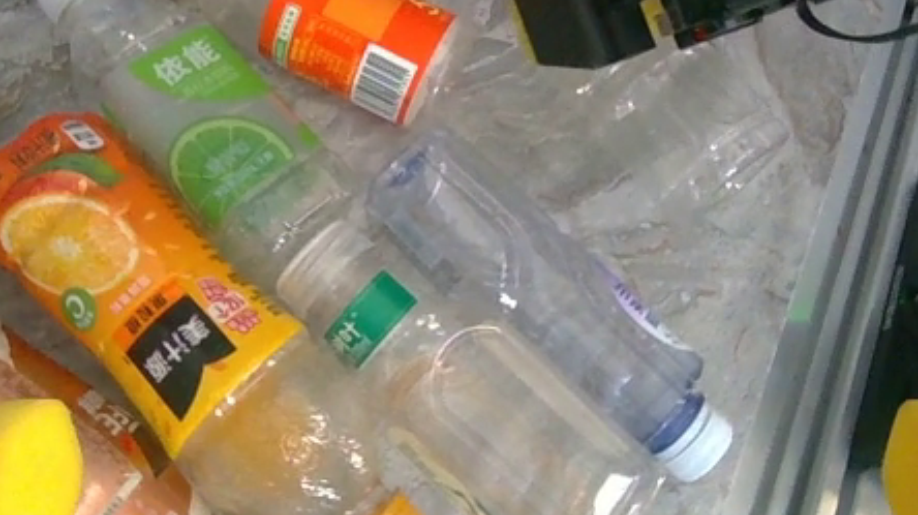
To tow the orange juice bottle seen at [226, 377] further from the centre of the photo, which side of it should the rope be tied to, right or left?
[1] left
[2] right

1

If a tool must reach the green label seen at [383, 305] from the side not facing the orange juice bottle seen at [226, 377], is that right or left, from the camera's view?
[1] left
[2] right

2

